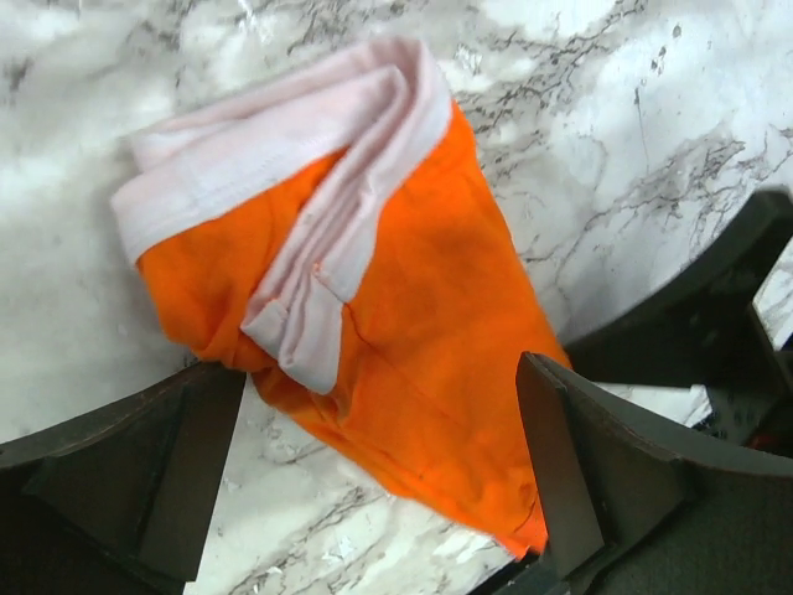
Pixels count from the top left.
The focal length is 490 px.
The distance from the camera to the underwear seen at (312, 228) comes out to 0.146 metres.
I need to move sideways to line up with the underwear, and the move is 0.020 metres to the left.
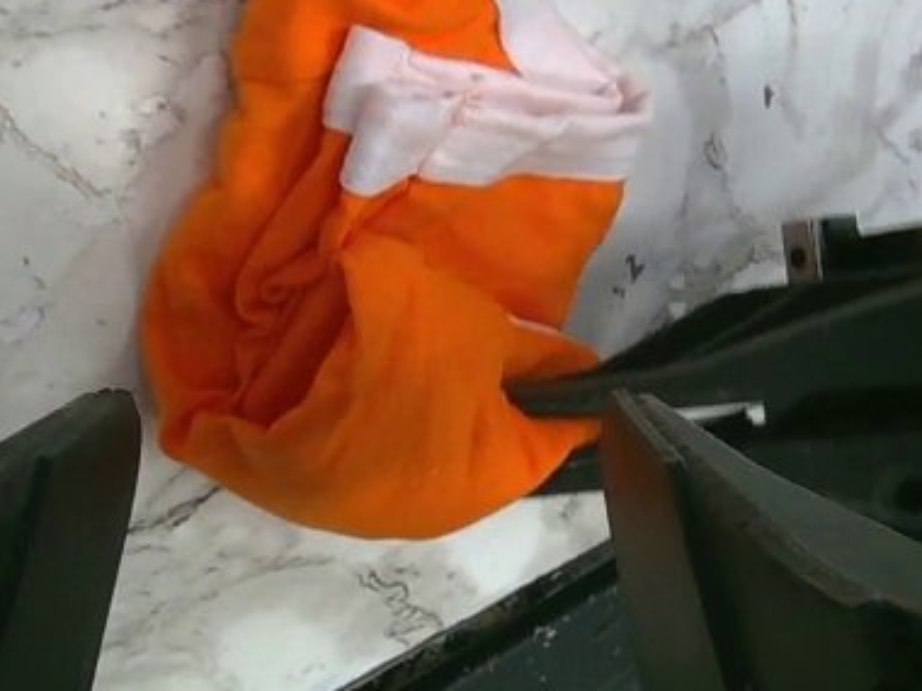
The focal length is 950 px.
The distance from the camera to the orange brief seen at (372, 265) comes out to 0.170 metres.
